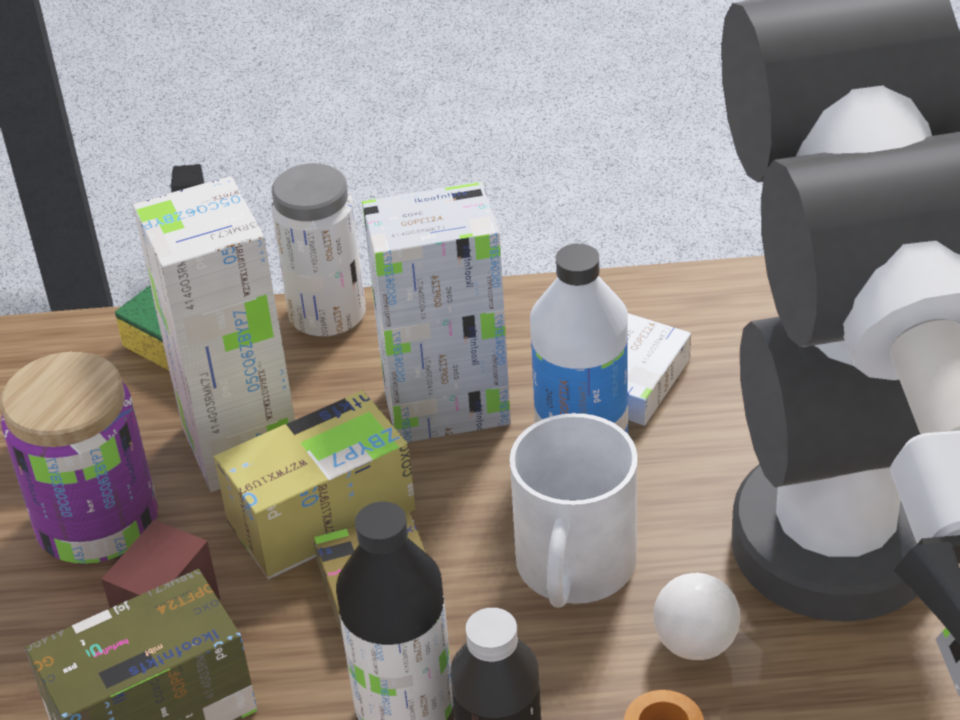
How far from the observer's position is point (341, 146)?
3231 millimetres

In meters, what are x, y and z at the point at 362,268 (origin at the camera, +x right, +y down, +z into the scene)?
(-0.187, -0.146, 2.983)

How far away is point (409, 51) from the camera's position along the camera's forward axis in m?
3.440

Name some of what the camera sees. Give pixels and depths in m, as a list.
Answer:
- bottle [580, 342]: 1.286 m
- jar [318, 249]: 1.432 m

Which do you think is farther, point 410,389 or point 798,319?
point 410,389

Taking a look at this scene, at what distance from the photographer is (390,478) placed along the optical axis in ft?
4.328

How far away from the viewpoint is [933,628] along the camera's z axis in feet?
4.098

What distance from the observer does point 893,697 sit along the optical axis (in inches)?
47.61

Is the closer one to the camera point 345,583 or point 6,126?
point 345,583

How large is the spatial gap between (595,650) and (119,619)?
12.34 inches

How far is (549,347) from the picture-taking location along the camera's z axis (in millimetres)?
1296

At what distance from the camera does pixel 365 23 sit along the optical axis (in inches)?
138.53

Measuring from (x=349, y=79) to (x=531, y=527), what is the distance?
223.9 centimetres

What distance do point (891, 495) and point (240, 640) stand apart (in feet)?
1.420

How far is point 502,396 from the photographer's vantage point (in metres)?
1.392

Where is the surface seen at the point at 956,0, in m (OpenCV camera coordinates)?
(0.883, -0.666, 3.468)

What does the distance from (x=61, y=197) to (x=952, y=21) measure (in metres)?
1.898

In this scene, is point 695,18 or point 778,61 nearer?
point 778,61
